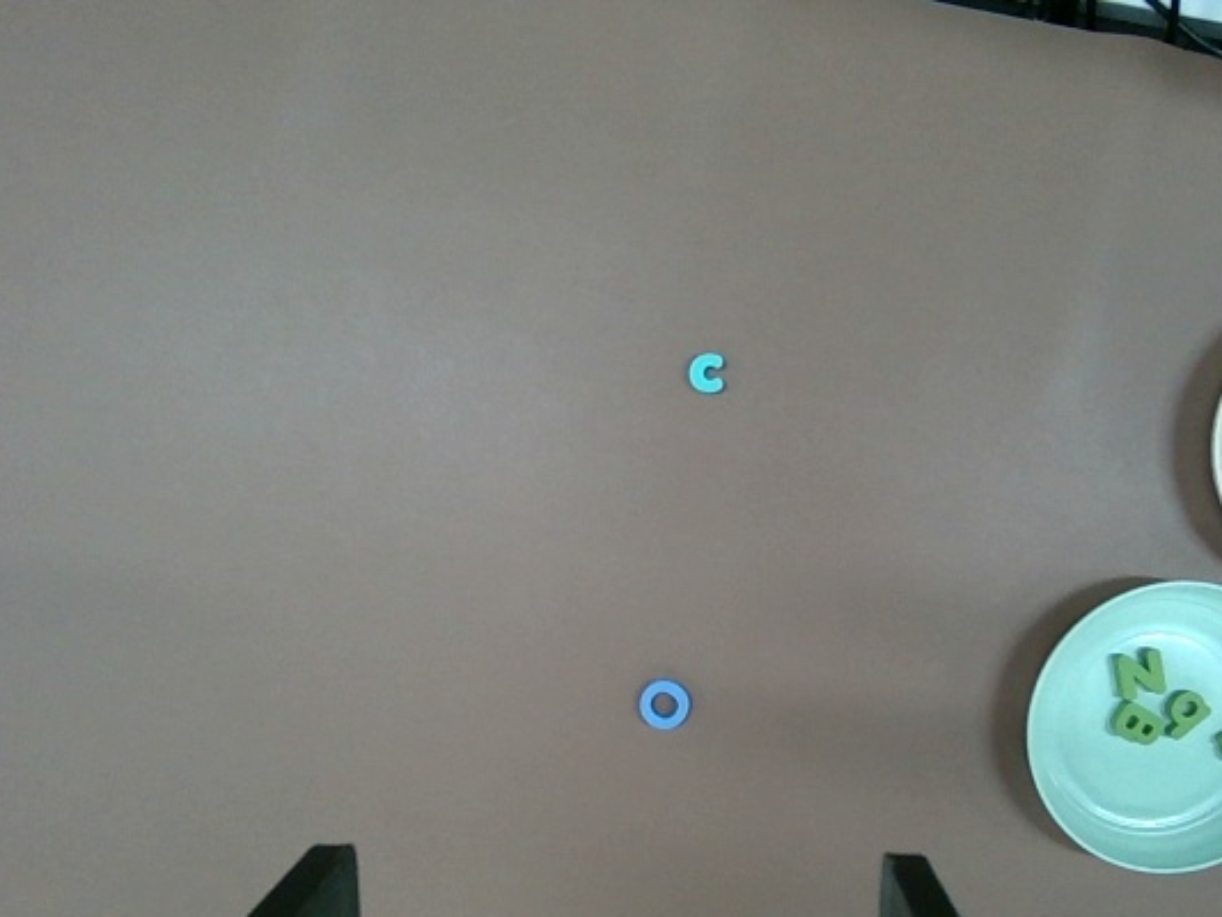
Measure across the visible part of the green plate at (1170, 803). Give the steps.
Physical size ~ 19.8 cm
Edge pixels: (1175, 583), (1175, 872)
Size in the image = 872 - 583 = 289 px
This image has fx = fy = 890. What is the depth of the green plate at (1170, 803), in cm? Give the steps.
Distance = focal length * physical size / size in the image = 890 * 19.8 / 289 = 61.0 cm
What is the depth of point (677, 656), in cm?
59.7
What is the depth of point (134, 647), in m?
0.59
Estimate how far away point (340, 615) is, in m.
0.59
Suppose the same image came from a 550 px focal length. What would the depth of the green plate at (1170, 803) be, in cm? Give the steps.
Distance = focal length * physical size / size in the image = 550 * 19.8 / 289 = 37.7 cm
